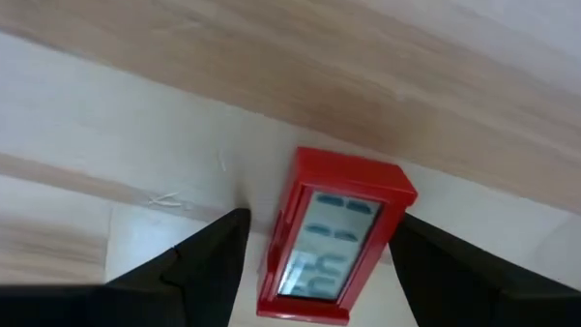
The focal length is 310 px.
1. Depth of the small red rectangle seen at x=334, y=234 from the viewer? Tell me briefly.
Close to 3.5 inches.
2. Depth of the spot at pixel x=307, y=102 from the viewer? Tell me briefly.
Close to 3.3 inches.
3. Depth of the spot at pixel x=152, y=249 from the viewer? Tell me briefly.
Close to 4.2 inches.
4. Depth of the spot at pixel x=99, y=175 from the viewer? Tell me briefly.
Close to 3.6 inches.
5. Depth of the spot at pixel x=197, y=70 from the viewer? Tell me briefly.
Close to 3.1 inches.
